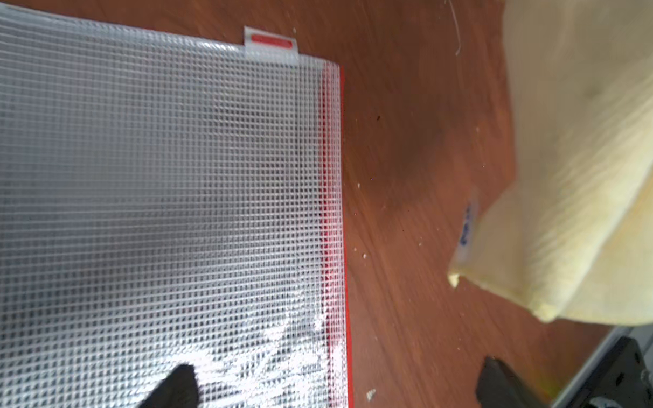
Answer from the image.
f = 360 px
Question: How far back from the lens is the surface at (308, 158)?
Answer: About 21.1 centimeters.

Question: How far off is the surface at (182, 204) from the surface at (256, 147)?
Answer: 4.6 centimeters or so.

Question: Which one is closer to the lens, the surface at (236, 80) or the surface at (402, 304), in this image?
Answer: Looks like the surface at (236, 80).

